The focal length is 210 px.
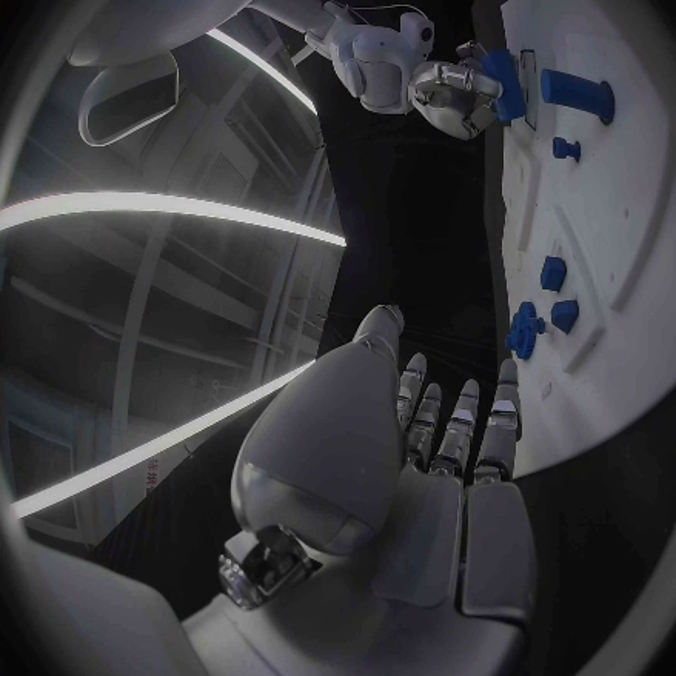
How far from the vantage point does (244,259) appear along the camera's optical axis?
225.0cm

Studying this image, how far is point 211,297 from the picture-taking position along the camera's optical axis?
200.5 cm

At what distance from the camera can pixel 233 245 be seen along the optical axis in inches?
82.85

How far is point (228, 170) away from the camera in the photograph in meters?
1.953

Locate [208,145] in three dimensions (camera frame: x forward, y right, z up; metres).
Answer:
(1.671, -1.457, 1.671)

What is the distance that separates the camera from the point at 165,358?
1785mm

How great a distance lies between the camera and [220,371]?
2.354 metres

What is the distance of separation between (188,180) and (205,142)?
0.414 meters

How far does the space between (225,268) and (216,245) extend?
23.2cm

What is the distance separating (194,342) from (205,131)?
1.872 metres

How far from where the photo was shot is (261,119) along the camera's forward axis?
204.9cm

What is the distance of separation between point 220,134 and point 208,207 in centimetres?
132.8

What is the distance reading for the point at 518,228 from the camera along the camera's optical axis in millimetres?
186

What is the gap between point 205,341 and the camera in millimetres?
2090

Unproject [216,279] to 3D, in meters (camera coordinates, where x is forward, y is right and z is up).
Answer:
(2.024, -1.327, 0.499)

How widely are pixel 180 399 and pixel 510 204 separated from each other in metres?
2.795

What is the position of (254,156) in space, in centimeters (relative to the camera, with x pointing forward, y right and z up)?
(217.1, -109.6, 184.7)

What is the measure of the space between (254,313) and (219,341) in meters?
0.514
